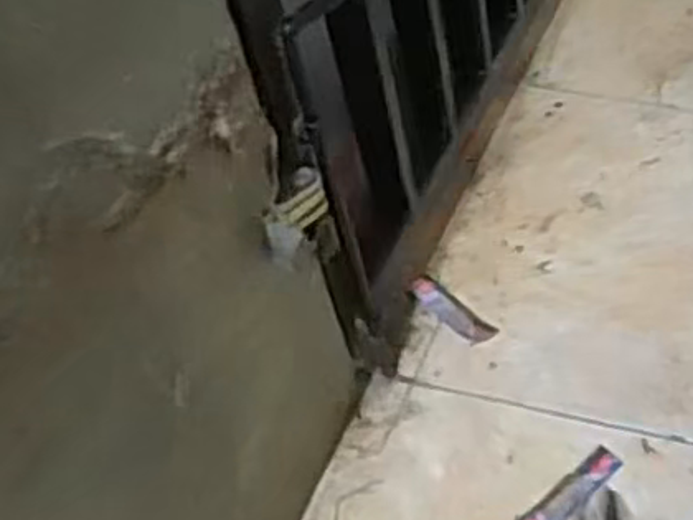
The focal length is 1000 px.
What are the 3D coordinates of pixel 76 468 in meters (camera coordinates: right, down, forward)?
(-0.123, 0.101, 0.540)

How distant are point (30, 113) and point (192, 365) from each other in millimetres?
199

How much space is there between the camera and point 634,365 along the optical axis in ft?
2.71

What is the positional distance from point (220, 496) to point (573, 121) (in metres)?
0.56

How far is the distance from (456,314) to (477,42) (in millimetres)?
262

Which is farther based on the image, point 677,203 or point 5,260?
point 677,203

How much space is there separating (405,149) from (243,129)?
269mm

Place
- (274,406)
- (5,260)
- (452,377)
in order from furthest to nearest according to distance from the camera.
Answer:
(452,377), (274,406), (5,260)

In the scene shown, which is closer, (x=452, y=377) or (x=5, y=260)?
(x=5, y=260)

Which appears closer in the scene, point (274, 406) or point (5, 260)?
point (5, 260)

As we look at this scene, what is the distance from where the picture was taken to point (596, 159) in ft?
3.27

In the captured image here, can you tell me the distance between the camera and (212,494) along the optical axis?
66.9 centimetres

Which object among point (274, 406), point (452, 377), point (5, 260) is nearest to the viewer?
point (5, 260)

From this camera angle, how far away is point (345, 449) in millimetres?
834

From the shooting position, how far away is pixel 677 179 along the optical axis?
37.60 inches

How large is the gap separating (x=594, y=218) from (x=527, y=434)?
24.9 cm

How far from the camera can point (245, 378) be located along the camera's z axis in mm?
668

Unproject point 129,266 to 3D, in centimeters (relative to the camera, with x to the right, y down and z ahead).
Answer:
(-9.9, 0.3, 53.2)

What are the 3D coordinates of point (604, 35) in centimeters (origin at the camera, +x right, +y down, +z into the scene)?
(30.0, -26.1, 112.0)

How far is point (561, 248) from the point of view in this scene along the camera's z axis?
92.5 cm

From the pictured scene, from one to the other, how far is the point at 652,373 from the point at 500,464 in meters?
0.15

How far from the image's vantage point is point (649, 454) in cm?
76.3

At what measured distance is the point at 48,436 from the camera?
513 mm
